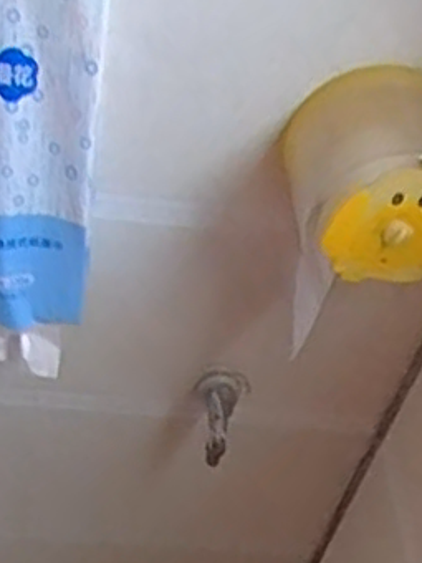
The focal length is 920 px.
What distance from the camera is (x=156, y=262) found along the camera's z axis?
0.97 metres

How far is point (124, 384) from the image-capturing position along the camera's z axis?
1.15 metres

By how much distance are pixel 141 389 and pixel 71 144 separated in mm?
438

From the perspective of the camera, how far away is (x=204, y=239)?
0.94m

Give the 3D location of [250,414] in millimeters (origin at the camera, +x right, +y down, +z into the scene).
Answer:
(51, 172, 1184)

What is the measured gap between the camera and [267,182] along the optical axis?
0.91 metres

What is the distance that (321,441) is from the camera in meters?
1.24

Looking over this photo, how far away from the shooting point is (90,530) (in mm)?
1448

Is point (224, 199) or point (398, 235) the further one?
point (224, 199)

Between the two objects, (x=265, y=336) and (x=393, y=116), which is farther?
(x=265, y=336)

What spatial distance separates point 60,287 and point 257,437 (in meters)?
0.44

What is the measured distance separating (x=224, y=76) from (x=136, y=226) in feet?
0.59

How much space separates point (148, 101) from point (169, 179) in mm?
84

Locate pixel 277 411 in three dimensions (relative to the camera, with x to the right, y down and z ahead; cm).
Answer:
(8.4, 16.8, 118.4)

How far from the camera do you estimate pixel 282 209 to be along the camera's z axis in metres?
0.93

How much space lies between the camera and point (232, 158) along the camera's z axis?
2.868 ft

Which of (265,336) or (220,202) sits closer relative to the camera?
(220,202)

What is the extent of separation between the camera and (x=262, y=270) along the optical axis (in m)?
0.99

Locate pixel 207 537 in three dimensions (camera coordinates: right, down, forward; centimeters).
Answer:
(-0.5, 40.2, 142.8)

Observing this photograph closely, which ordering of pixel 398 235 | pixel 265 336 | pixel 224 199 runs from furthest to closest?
1. pixel 265 336
2. pixel 224 199
3. pixel 398 235

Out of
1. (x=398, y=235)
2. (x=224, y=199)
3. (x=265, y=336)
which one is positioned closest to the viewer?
(x=398, y=235)

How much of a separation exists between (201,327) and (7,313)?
0.787 ft

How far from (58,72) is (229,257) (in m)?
0.28
